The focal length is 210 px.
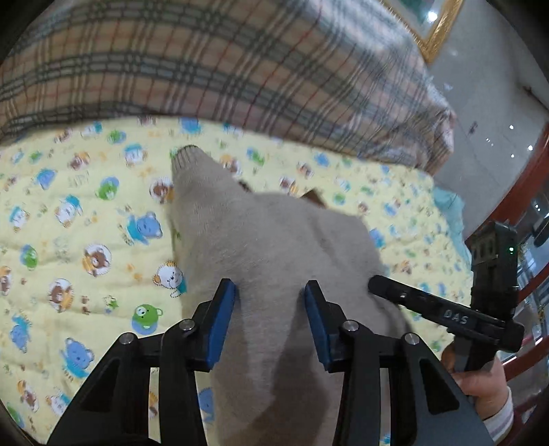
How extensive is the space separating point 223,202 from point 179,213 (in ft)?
0.14

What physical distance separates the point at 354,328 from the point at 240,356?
65mm

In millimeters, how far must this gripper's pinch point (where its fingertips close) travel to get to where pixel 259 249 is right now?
24

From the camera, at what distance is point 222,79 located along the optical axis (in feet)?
0.71

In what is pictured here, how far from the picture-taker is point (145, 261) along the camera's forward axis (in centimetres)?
15.5

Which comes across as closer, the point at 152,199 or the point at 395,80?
the point at 152,199

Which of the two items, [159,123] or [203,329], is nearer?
[203,329]

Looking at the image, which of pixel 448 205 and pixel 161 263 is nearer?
pixel 161 263

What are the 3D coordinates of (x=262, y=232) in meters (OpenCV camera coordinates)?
(-0.005, 0.002, 0.143)

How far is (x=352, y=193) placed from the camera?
33.6 cm

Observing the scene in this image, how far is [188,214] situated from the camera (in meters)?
0.15

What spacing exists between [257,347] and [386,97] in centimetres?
43.3

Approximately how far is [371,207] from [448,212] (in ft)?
3.77

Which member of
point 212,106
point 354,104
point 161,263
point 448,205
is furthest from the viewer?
point 448,205

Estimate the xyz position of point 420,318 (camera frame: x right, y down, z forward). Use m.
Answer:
(0.228, 0.134, 0.243)

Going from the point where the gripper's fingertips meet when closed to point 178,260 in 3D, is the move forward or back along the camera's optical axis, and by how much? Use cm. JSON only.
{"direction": "forward", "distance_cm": 4.0}

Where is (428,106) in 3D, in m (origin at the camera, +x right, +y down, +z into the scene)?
(0.389, -0.305, 0.343)

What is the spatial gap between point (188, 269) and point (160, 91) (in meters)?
0.22

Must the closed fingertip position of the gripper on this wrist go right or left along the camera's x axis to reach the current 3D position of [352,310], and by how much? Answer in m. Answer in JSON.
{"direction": "right", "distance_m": 0.067}

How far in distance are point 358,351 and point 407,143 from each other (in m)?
0.54

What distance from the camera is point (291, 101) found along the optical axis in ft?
0.89

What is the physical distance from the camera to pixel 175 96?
0.21 metres

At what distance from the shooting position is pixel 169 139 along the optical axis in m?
0.21

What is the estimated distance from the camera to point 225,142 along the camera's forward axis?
0.815 ft

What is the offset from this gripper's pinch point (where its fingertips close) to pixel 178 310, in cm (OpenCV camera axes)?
(-7.4, 3.0, 2.0)

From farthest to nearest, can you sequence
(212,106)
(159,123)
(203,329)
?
(212,106), (159,123), (203,329)

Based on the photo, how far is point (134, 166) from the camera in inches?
7.17
